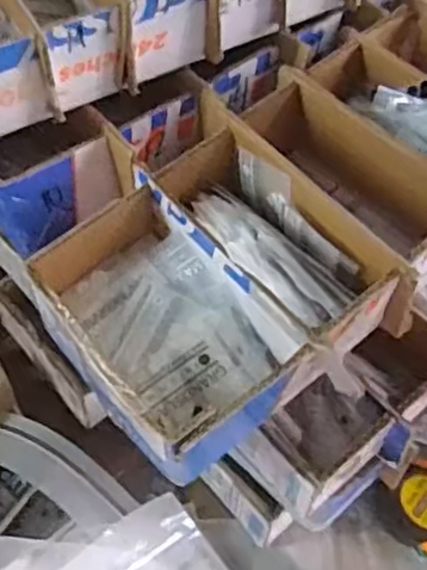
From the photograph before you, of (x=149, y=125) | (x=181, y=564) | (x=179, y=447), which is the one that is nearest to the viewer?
(x=179, y=447)

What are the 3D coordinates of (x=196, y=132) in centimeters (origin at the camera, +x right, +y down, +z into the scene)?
(-1.3, -11.5, 54.4)

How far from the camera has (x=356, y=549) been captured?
26.31 inches

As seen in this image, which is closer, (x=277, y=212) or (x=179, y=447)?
(x=179, y=447)

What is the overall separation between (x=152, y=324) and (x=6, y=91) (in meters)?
0.179

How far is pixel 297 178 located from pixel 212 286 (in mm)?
91

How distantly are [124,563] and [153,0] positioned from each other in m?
0.454

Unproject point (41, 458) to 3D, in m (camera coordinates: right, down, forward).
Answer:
(-0.154, 0.153, 0.654)

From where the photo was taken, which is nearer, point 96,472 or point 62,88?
point 62,88

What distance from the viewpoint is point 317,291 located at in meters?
0.454

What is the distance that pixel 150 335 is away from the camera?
46.3 centimetres

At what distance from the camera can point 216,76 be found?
0.531 meters

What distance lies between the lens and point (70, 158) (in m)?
0.491

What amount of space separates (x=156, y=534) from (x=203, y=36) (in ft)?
1.352

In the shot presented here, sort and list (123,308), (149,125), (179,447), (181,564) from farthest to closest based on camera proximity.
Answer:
(181,564)
(149,125)
(123,308)
(179,447)

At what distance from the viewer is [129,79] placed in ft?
1.593

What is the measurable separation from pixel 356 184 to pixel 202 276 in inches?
5.57

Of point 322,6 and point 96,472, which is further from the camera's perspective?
point 96,472

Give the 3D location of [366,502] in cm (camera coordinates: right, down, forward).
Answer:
(13.3, 18.9, 68.6)

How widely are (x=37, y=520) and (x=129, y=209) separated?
0.347 m

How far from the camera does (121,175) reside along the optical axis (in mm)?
509

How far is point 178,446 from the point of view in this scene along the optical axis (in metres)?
0.388

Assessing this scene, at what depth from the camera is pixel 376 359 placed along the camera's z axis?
56.5 cm
